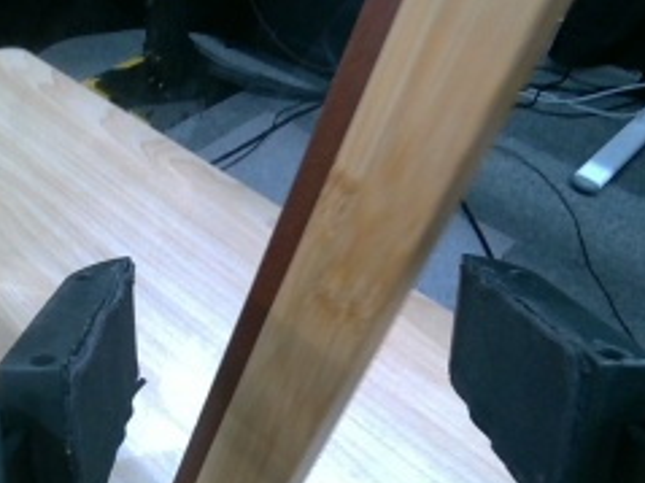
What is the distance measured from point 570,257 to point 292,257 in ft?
4.437

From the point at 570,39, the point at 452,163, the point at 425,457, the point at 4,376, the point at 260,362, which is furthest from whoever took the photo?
the point at 570,39

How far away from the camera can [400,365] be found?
32.0 centimetres

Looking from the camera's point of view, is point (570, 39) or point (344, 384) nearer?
point (344, 384)

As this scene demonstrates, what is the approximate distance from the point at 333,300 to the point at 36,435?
51mm

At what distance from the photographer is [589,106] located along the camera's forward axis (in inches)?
69.94

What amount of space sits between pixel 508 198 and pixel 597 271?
0.834 feet

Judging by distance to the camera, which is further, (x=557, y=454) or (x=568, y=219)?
(x=568, y=219)

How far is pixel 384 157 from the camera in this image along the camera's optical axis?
92 millimetres

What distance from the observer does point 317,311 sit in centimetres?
10.2

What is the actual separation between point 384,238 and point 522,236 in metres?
1.343

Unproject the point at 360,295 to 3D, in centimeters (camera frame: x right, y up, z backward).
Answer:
(0.6, -0.9, -9.8)

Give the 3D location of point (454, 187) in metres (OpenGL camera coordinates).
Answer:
(0.019, 0.008, -0.089)

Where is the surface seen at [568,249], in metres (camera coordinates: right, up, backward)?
(0.530, -0.019, -1.361)

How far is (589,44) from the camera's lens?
1.857 meters

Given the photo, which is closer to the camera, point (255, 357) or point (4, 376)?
point (4, 376)

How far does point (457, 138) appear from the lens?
0.285 feet

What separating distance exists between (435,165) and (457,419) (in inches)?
9.54

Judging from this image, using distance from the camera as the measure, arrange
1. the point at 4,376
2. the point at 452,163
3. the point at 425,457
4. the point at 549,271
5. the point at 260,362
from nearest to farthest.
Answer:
the point at 4,376 → the point at 452,163 → the point at 260,362 → the point at 425,457 → the point at 549,271

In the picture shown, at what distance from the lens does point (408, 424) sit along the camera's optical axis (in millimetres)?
297

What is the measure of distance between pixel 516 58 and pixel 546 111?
1.782 m

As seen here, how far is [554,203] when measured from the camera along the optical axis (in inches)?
57.50

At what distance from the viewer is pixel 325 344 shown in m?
0.102
